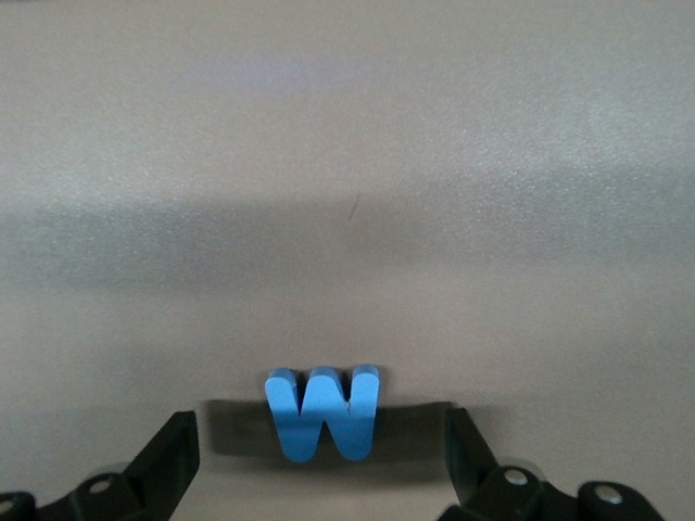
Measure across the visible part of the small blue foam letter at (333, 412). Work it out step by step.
Actual size: about 3.5 cm
Opposite edges: (273, 415), (375, 411)
Size in the image = sqrt((375 - 273)^2 + (415 - 411)^2) = 102 px
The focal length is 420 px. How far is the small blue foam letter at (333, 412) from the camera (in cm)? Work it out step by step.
Distance from the camera = focal length * actual size / size in the image = 420 * 3.5 / 102 = 14.4 cm
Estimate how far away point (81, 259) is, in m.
0.15
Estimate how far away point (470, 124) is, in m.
0.14
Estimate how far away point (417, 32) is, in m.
0.13
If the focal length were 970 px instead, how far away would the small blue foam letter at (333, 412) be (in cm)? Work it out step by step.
Distance from the camera = focal length * actual size / size in the image = 970 * 3.5 / 102 = 33.3 cm
